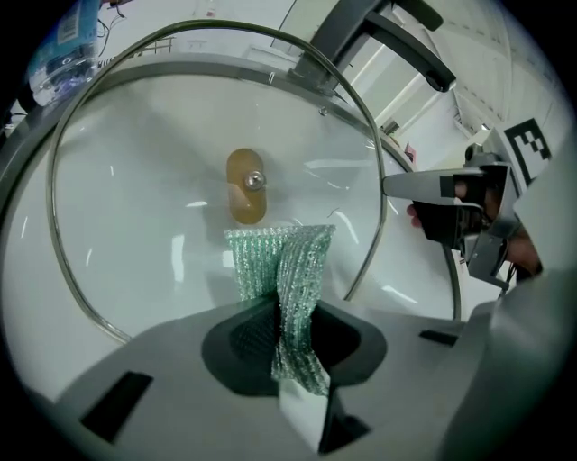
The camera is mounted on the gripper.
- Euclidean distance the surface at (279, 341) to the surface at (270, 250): 72 millimeters
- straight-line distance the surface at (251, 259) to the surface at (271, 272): 17 millimeters
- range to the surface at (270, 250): 96 millimeters
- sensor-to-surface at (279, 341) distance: 85 millimeters
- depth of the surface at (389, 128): 2404 millimeters
